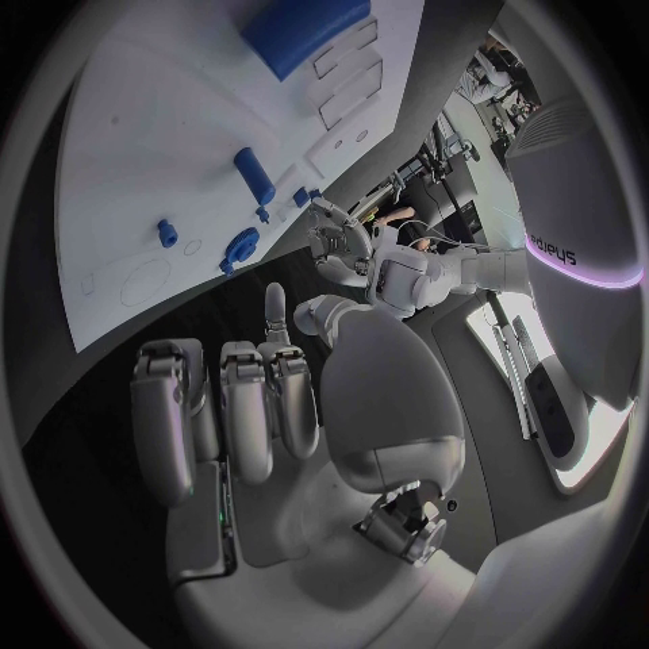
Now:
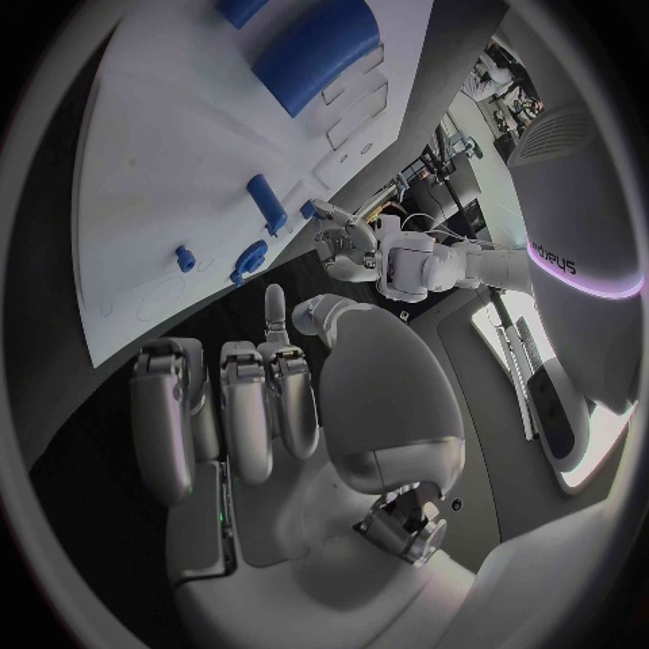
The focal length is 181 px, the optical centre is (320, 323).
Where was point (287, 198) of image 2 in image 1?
[279, 181]
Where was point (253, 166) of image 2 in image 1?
[241, 139]
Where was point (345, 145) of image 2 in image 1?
[339, 128]
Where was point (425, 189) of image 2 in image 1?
[422, 189]
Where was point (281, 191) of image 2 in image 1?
[273, 173]
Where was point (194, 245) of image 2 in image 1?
[178, 221]
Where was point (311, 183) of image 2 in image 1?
[305, 168]
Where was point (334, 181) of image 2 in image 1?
[329, 170]
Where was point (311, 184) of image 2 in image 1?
[305, 170]
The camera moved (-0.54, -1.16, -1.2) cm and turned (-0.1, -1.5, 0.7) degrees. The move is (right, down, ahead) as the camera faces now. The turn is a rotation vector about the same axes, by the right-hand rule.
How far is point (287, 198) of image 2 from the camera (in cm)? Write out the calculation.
In image 1: (279, 181)
Lens distortion: too large to triangulate
Depth by eye ≈ 21.4 cm
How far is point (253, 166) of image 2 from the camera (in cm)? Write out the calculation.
In image 1: (241, 139)
Lens distortion: too large to triangulate
Depth by eye ≈ 11.0 cm
